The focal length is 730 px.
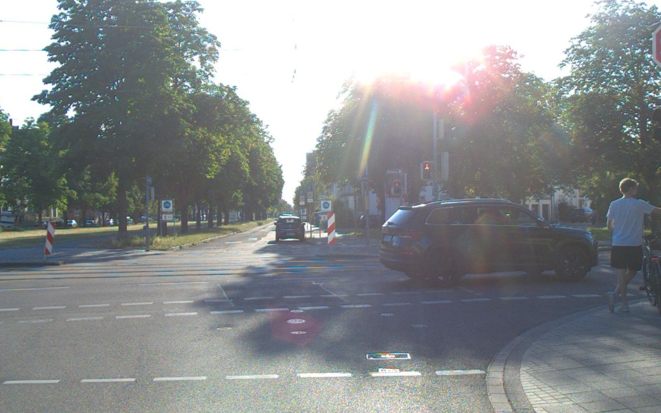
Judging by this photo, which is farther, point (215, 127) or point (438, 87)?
point (215, 127)

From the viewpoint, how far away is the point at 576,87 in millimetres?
37326

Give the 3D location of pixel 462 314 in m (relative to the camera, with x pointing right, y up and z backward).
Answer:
(1.98, -1.54, -10.88)

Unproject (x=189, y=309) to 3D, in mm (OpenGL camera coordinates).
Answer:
(-2275, -1582, -11652)

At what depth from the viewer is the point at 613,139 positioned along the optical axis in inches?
1332

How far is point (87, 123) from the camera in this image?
116 ft

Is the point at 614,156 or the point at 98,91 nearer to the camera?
the point at 614,156

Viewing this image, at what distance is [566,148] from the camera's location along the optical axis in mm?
35934

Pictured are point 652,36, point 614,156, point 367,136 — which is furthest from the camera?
point 367,136

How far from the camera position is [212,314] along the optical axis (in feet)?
36.5

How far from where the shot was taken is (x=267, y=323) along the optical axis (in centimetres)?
1023

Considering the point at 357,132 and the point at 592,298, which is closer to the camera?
the point at 592,298

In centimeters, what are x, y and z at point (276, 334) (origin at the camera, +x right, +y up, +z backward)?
(-71, -158, -944)

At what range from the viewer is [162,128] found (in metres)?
37.3

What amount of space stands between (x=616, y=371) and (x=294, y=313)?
537 centimetres

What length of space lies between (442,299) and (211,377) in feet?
19.8

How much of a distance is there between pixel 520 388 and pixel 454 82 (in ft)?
92.0

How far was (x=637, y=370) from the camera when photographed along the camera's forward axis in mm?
6726

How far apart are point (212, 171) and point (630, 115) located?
30.8 meters

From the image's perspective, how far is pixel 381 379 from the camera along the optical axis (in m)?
6.91

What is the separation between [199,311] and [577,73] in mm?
30165

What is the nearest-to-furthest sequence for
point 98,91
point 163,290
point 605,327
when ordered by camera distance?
point 605,327
point 163,290
point 98,91

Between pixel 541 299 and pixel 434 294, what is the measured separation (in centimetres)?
185
